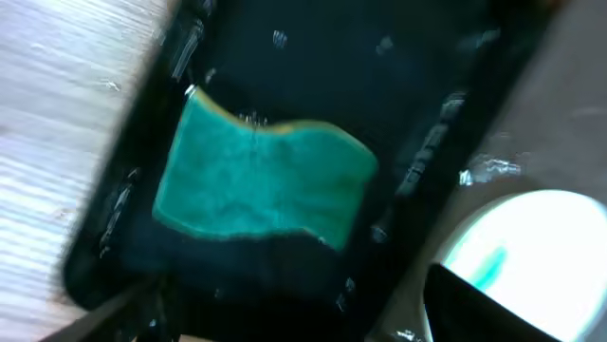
Estimate the green sponge's position minus the fingertip point, component-wise along the camera axes x right, y down, z forward, in inches.
=> (-0.9, -1.1, 2.8)
